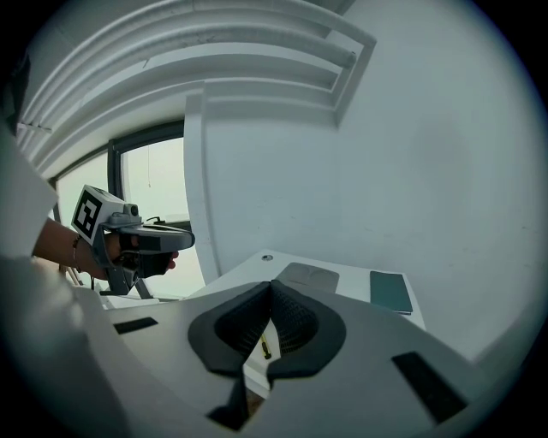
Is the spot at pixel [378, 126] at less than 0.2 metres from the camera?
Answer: no
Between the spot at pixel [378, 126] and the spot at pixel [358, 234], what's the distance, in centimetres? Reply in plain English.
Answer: Measured point to point, the spot at pixel [378, 126] and the spot at pixel [358, 234] are 65.9 centimetres apart.
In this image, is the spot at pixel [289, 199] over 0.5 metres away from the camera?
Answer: yes
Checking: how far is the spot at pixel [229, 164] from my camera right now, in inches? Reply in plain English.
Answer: Looking through the camera, the spot at pixel [229, 164] is about 28.1 inches away.
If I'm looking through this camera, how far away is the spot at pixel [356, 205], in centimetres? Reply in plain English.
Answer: The spot at pixel [356, 205] is at a depth of 75.6 centimetres.
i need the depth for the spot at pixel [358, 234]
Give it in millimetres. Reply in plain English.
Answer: The spot at pixel [358, 234] appears at a camera distance of 760 millimetres.
